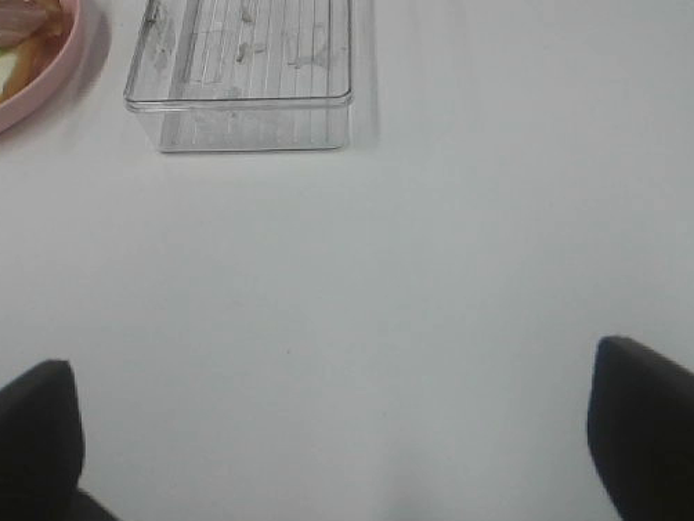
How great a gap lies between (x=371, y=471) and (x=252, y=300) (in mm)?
108

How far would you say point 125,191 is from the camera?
16.24 inches

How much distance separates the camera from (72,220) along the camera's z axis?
40.3cm

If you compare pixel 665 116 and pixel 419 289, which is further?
pixel 665 116

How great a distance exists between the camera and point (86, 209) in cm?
40.7

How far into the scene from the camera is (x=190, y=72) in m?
0.46

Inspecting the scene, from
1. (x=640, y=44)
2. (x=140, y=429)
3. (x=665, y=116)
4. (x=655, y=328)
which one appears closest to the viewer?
(x=140, y=429)

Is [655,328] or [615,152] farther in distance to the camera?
[615,152]

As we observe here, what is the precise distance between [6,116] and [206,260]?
165mm

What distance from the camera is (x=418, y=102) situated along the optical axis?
44.4 centimetres

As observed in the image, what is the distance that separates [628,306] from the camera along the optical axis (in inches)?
14.44

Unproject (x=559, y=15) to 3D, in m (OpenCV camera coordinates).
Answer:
(0.149, -0.172, 0.483)

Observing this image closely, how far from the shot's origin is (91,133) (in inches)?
17.22

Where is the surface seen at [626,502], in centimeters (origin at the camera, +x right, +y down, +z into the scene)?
(4.3, 3.7, 11.3)

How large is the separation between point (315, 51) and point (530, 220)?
0.19 m

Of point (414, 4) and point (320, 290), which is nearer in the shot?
point (320, 290)

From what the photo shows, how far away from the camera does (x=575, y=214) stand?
1.301 ft

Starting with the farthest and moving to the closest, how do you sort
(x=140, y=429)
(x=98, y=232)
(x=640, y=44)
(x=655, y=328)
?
(x=640, y=44), (x=98, y=232), (x=655, y=328), (x=140, y=429)

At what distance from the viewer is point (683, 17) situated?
47.9 centimetres

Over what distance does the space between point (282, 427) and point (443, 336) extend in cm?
9.3

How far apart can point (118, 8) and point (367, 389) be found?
34.4 cm

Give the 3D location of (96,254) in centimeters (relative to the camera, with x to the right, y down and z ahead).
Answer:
(-14.3, -0.3, 39.0)

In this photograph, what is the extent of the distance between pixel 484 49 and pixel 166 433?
0.32 m
